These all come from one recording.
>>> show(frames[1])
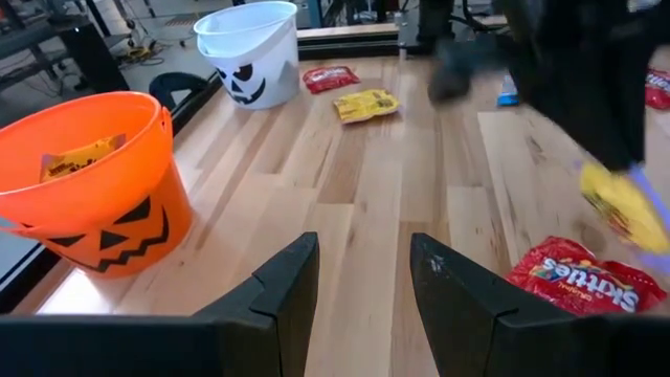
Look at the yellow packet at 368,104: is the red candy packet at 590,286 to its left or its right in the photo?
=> right
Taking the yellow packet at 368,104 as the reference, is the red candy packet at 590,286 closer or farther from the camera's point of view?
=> closer
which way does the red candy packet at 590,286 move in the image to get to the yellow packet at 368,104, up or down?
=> up
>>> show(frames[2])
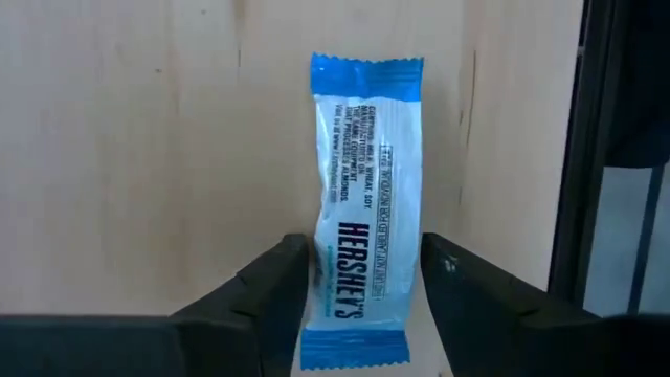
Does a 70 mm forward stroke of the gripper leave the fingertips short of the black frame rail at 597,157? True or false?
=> false
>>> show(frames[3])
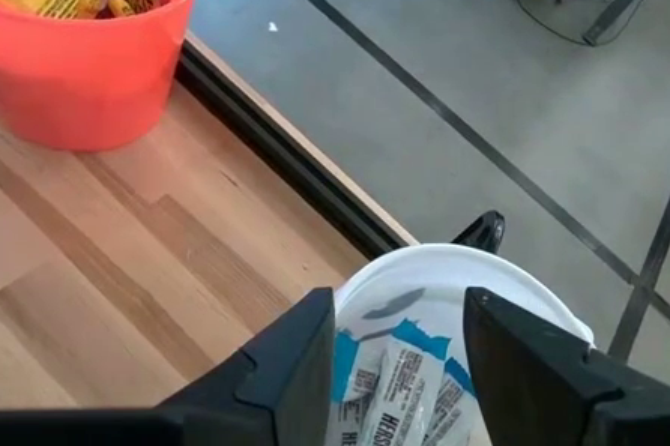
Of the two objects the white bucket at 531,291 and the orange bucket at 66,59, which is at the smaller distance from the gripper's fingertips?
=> the white bucket
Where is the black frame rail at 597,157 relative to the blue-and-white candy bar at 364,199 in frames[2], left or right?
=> right
